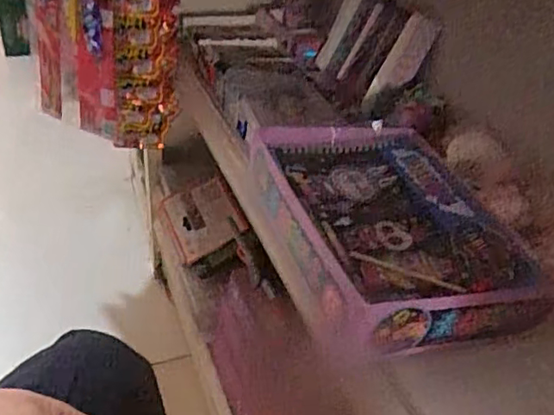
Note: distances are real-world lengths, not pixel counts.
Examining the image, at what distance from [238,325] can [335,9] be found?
1.648 ft

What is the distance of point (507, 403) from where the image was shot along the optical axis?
1.825ft

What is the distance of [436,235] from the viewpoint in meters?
0.568

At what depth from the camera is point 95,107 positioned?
999mm

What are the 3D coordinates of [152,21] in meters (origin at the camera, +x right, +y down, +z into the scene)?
(-0.189, -0.284, 0.882)

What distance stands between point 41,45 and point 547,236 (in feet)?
2.638

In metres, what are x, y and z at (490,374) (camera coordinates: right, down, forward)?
(0.205, 0.160, 0.556)

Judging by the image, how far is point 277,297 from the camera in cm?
74.4

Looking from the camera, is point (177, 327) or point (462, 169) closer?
point (462, 169)

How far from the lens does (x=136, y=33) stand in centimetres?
88.9

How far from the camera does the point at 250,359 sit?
80.6 cm

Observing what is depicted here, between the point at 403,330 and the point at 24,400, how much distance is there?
273mm

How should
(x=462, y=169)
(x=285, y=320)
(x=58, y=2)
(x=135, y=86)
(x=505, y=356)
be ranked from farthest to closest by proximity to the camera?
(x=135, y=86) > (x=58, y=2) > (x=285, y=320) > (x=462, y=169) > (x=505, y=356)

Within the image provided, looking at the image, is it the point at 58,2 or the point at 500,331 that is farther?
the point at 58,2

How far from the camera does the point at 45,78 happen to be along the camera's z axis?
1007 millimetres

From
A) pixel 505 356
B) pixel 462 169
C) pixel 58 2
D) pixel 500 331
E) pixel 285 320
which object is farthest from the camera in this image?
pixel 58 2

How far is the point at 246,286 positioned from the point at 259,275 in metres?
0.037

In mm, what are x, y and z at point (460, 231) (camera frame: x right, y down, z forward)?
(181, 23, 572)

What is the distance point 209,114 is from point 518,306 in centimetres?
65.0

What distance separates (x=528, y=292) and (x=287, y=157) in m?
0.287

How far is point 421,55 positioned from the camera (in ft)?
2.759

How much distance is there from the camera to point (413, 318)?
1.467ft

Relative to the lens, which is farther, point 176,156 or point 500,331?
point 176,156
